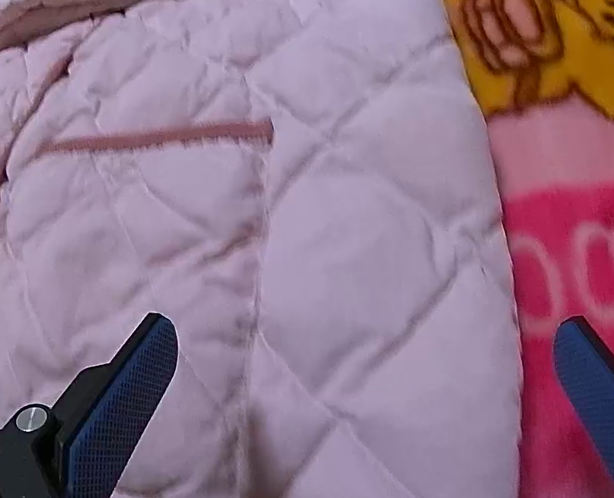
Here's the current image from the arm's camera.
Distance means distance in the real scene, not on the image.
The distance of the spot at (281, 234) from the spot at (344, 312) is about 39 mm.
Measured from the camera, the spot at (487, 152) is 173 mm away.
Between the spot at (392, 106) and the spot at (434, 200), the greater distance from the camera belongs to the spot at (392, 106).
The range from the camera to the spot at (344, 312) is 147 mm.
distance from the spot at (434, 200) to the spot at (392, 106) is roughly 51 mm
The vector from the spot at (314, 466) to the spot at (189, 196) has a length of 115 mm.
As far as I can tell, the spot at (189, 196) is 187 mm from the camera.
Measured from the camera, the spot at (314, 466) is 128 mm away.
